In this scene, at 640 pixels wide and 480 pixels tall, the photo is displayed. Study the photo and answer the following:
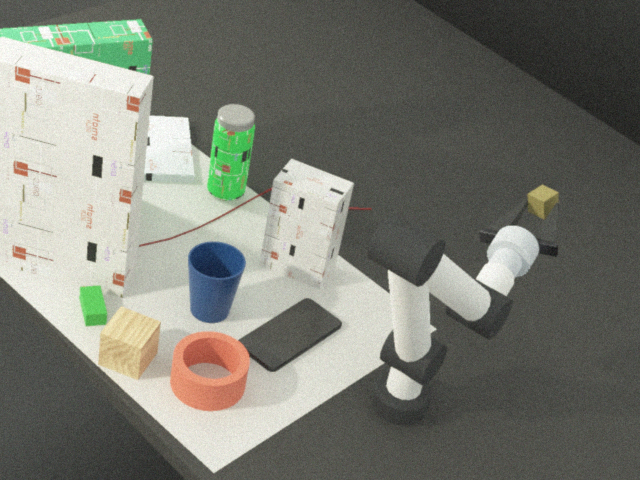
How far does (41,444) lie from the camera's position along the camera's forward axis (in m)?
2.448

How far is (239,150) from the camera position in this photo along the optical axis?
6.490ft

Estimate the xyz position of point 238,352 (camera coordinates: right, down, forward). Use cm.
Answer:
(-10.8, 14.9, 172.1)

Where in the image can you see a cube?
[542, 201]

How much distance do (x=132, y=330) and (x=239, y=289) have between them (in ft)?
0.754

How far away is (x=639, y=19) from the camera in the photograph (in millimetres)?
2271

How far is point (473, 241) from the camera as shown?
2.067 metres

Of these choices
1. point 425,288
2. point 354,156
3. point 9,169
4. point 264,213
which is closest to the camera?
point 425,288

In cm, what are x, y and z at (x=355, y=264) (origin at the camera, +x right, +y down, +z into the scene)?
(5.4, 3.7, 197.6)

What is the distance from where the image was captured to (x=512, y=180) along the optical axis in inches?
87.19

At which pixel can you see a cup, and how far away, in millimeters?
[212, 291], 1775 millimeters

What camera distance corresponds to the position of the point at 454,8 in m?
2.579

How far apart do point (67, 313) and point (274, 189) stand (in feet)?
1.106

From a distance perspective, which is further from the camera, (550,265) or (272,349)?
(550,265)

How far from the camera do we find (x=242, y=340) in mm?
1797

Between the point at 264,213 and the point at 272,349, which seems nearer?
the point at 272,349

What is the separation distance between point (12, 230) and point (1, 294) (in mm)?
979

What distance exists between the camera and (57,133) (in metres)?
1.683

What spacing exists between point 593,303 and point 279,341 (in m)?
0.514
